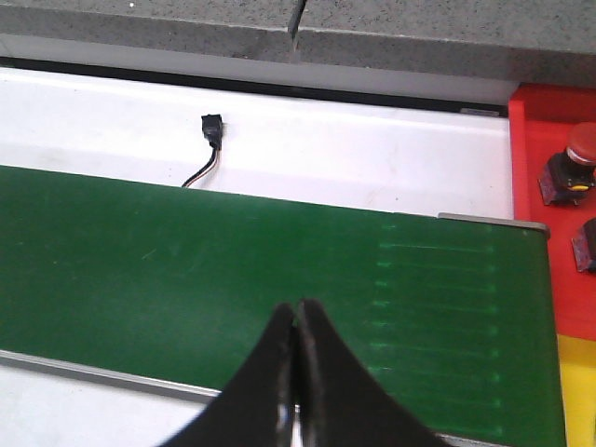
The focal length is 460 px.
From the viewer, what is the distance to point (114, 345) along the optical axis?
1.020 ft

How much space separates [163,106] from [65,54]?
14.0 cm

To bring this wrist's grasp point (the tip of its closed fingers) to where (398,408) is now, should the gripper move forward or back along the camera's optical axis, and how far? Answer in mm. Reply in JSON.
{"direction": "back", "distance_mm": 47}

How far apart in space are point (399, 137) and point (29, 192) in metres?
0.344

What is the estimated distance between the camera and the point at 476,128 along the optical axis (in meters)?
0.471

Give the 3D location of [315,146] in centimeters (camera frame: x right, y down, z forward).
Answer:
(2.1, -6.9, 47.4)

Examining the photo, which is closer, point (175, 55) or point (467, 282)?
point (467, 282)

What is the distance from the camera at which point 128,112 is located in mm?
519

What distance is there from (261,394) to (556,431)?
267 mm

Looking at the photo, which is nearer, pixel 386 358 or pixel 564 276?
pixel 386 358

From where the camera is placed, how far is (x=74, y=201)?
37.4 centimetres

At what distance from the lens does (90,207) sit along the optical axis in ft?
1.213

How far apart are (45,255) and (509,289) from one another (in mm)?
337

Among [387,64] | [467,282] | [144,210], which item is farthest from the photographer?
[387,64]

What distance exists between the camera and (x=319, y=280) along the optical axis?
1.065ft

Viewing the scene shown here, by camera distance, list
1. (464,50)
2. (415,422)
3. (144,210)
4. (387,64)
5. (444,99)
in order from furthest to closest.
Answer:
(444,99) → (387,64) → (464,50) → (144,210) → (415,422)

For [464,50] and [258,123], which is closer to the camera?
[464,50]

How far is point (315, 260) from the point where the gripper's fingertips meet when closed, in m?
0.217

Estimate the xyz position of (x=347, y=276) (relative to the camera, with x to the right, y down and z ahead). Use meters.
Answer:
(0.037, 0.045, 0.325)

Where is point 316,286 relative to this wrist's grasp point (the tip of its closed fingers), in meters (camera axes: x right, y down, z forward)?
(0.012, 0.020, 0.206)

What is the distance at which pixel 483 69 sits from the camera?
0.421 metres

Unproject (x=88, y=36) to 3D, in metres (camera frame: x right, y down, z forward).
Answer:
(-0.219, -0.186, 0.489)

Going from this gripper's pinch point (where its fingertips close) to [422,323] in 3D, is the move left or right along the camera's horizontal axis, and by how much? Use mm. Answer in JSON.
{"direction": "right", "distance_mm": 81}

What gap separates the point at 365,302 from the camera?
315 millimetres

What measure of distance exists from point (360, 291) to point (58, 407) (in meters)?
0.251

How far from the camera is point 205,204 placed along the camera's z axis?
363 mm

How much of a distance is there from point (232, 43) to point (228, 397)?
1.410 feet
